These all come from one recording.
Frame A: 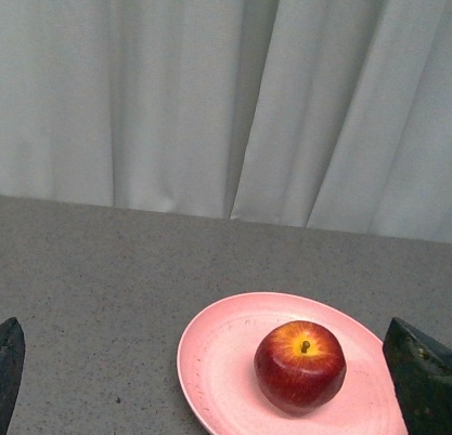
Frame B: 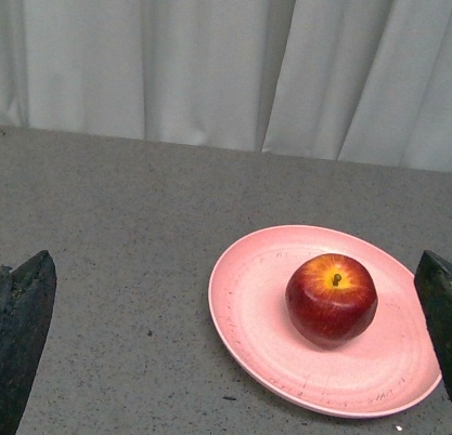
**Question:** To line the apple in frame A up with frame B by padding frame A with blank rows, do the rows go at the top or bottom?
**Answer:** bottom

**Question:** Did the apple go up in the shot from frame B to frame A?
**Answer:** no

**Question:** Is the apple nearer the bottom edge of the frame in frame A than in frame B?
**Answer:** yes

